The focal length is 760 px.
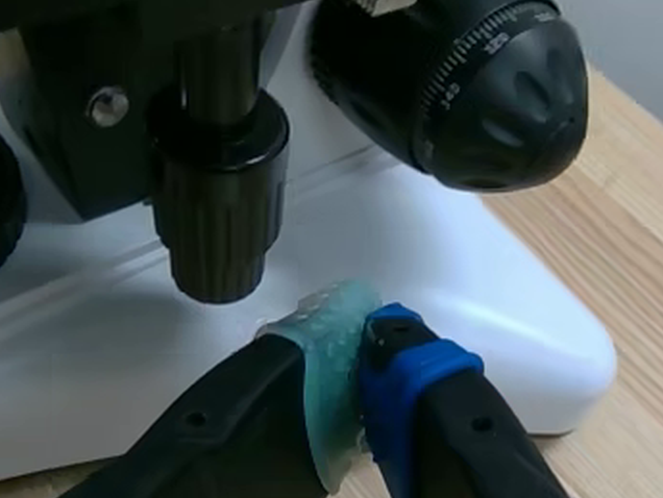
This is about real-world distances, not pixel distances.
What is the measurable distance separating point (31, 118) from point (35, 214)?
2.5 cm

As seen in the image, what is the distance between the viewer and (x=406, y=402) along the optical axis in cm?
9.9

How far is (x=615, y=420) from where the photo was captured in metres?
0.269

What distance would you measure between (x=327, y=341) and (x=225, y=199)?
4.8cm

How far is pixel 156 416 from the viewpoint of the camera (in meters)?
0.211

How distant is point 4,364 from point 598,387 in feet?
0.570

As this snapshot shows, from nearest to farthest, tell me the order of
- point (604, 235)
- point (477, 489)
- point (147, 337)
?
point (477, 489) → point (147, 337) → point (604, 235)

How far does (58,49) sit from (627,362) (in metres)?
0.228

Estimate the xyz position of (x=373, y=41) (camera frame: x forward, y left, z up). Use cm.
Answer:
(17.6, -1.0, 4.7)

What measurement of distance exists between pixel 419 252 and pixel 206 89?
11.3 centimetres

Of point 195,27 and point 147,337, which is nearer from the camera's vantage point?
point 195,27

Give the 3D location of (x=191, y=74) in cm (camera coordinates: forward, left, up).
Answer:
(13.8, 2.4, 3.0)

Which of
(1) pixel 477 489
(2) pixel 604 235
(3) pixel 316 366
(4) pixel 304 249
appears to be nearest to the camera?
(1) pixel 477 489

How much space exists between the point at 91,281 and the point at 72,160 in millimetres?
31

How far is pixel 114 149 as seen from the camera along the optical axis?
195 millimetres

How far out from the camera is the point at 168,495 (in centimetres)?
7.7

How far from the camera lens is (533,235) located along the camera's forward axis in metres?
0.331

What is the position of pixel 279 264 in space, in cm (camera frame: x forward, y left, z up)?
(22.1, 1.4, -0.5)

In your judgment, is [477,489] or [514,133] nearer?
[477,489]

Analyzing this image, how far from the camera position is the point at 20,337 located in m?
0.193

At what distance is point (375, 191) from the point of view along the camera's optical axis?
0.793 feet

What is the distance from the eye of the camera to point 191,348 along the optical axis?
0.205 metres

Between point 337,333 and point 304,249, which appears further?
point 304,249
